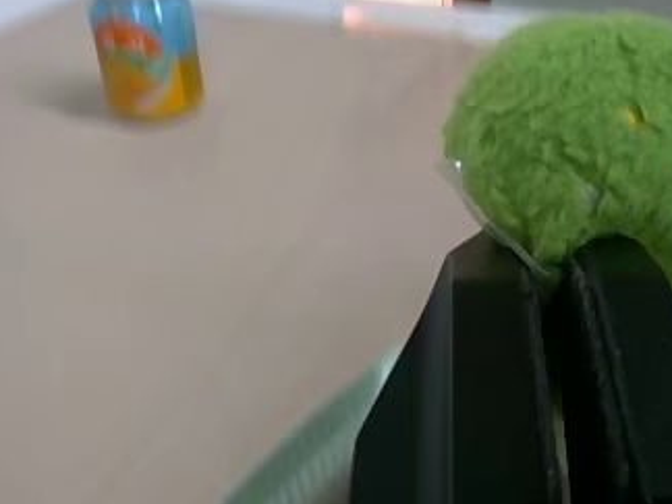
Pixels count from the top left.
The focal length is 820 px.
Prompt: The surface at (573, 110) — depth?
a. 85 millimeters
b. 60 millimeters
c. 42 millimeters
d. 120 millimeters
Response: a. 85 millimeters

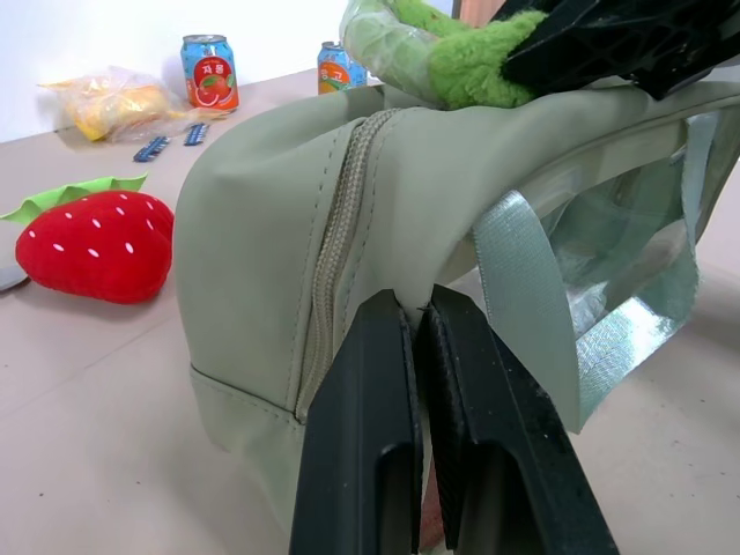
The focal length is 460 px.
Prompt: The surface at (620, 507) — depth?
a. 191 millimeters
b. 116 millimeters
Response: a. 191 millimeters

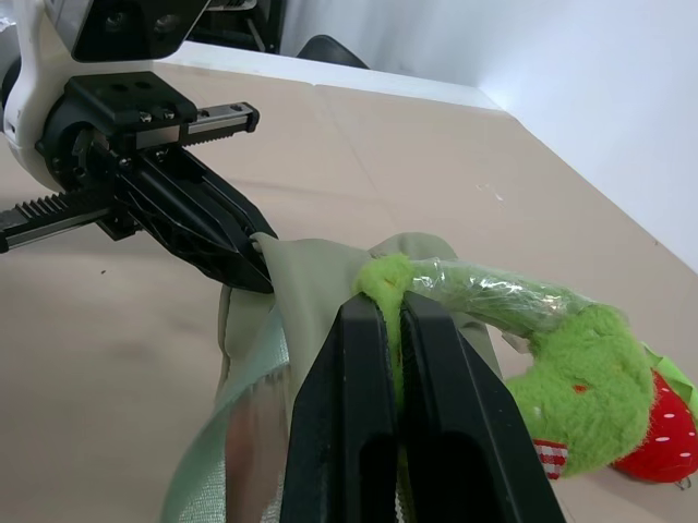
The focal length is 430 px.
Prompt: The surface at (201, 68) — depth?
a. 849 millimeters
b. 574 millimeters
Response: b. 574 millimeters

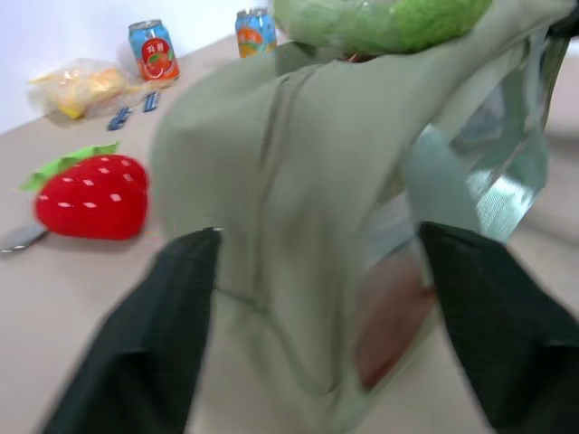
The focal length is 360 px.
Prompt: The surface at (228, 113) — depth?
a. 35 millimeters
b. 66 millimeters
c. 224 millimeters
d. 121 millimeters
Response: d. 121 millimeters

